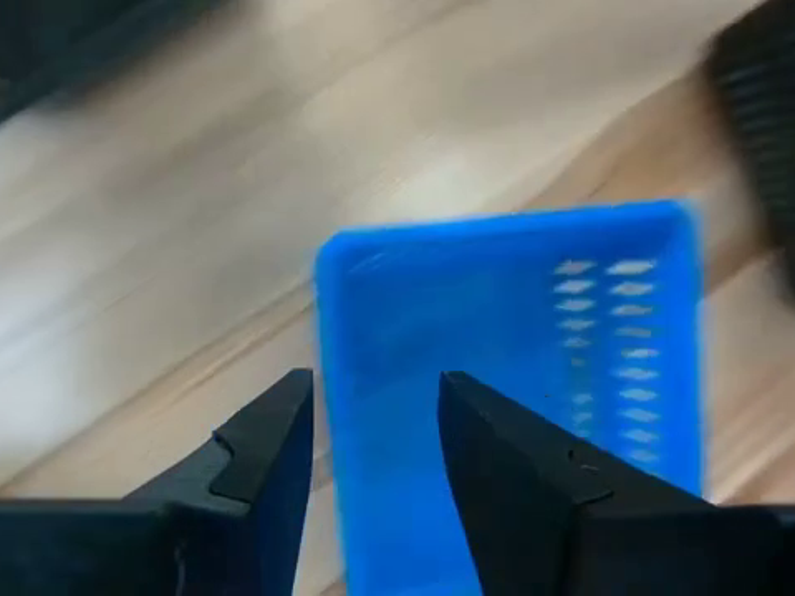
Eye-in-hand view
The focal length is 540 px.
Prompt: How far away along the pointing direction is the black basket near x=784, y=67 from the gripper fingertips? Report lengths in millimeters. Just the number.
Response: 114

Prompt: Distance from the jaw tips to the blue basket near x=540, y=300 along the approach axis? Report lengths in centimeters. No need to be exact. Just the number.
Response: 10

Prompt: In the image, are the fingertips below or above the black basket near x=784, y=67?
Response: below

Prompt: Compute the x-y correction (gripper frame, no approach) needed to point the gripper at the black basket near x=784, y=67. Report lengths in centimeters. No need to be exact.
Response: 15 right, then 7 up

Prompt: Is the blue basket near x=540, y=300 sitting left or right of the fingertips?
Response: right

